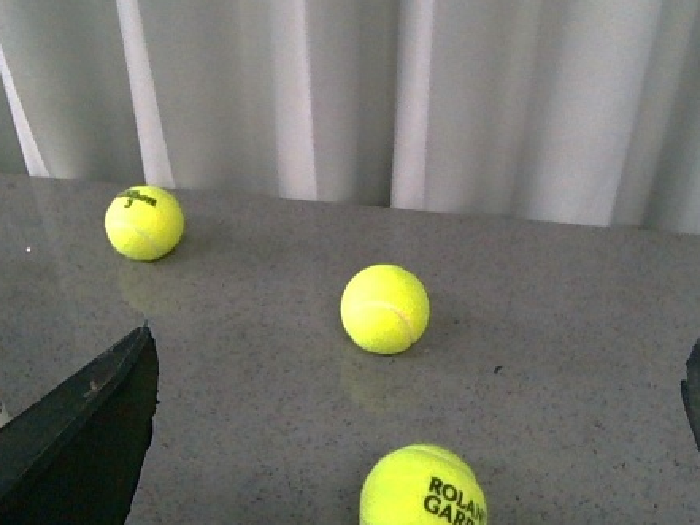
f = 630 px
Q1. how far sideways is the tennis ball located at (x=424, y=521) from the tool tip
A1. Right: 2.3 cm

Q2. how far ahead of the gripper tips is the tennis ball located at (x=424, y=521) along its axis
A2. 11.2 cm

Q3. How much up or down, in tool terms, separates the jaws' aim from the tennis ball located at (x=424, y=521)?
A3. Down: 21.4 cm

